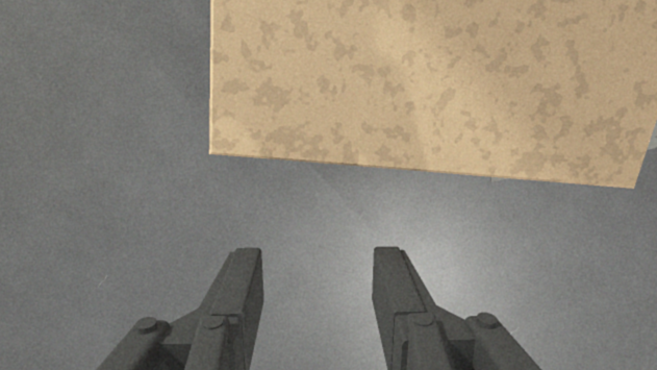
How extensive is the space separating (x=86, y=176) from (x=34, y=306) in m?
0.086

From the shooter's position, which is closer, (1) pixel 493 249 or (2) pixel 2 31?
(2) pixel 2 31

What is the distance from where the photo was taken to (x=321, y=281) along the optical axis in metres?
0.239

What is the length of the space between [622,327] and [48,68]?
0.348 m

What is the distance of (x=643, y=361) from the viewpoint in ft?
0.876

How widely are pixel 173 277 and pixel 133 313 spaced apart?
0.033 meters

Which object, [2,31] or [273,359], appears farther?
[273,359]

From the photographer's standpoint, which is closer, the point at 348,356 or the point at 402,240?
the point at 402,240

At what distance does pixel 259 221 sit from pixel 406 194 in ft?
0.262

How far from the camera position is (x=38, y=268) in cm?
22.9

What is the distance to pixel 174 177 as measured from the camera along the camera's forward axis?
0.710ft

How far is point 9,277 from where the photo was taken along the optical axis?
0.230m

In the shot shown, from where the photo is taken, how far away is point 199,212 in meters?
0.223

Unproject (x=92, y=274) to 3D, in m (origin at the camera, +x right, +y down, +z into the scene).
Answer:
(-0.130, 0.049, 0.231)

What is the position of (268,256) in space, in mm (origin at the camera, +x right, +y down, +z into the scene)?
(-33, 40, 233)

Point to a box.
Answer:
(440,83)

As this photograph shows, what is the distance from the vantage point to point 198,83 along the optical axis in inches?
7.97

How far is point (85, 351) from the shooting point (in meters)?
0.246
